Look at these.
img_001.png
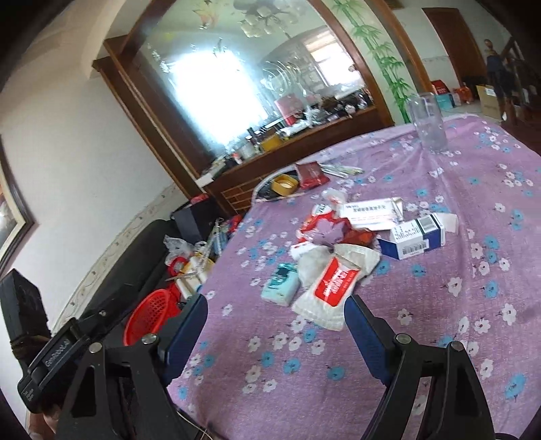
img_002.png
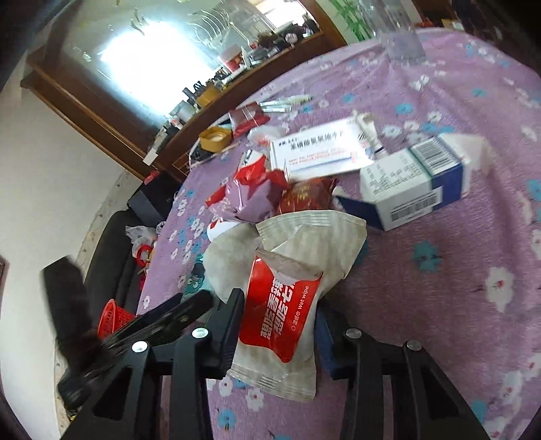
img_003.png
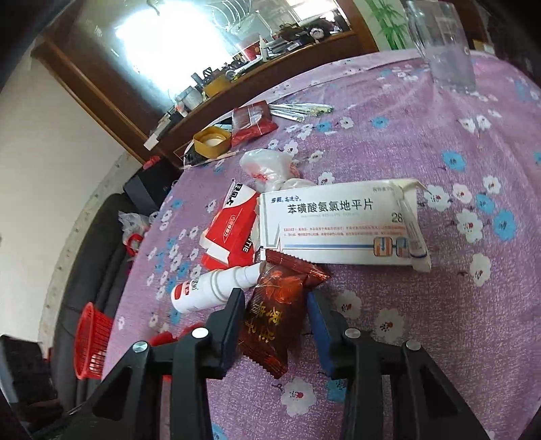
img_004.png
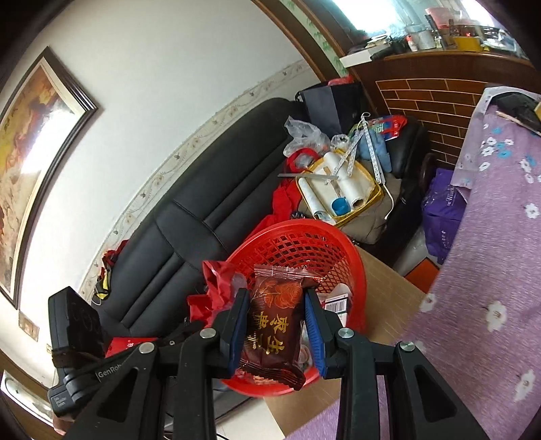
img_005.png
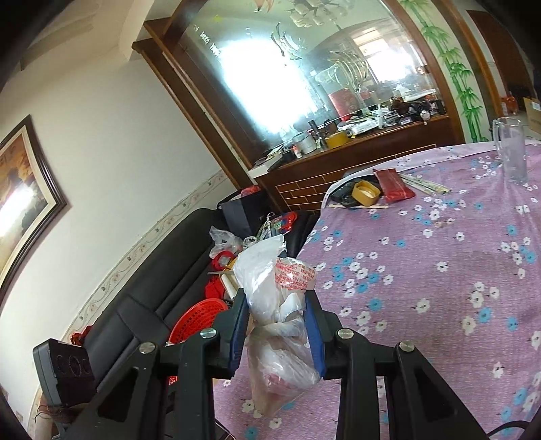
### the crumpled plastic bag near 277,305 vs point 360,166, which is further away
point 360,166

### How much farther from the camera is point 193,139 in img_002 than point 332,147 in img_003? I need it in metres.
0.683 meters

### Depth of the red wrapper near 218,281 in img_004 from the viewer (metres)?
0.154 meters

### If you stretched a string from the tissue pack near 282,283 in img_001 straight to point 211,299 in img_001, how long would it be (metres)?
0.185 meters

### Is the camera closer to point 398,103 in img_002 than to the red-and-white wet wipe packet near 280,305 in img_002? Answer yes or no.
no

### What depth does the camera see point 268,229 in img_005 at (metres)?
1.263 meters

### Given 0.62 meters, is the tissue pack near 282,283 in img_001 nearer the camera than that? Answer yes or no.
yes

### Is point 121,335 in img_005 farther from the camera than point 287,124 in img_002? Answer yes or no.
yes

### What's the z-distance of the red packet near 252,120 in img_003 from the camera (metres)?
0.341 meters

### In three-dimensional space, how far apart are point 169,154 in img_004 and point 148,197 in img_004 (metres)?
0.272 meters

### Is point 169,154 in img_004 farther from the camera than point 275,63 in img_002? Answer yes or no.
yes

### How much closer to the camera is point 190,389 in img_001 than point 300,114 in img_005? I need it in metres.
0.886 meters

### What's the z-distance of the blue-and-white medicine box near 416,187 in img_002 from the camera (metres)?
0.100 meters

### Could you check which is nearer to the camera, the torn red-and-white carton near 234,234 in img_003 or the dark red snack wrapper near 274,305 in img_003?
the dark red snack wrapper

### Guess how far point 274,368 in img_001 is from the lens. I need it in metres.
0.234 meters

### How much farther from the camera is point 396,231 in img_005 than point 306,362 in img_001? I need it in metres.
0.167 meters

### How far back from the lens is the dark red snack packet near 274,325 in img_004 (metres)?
0.100 meters

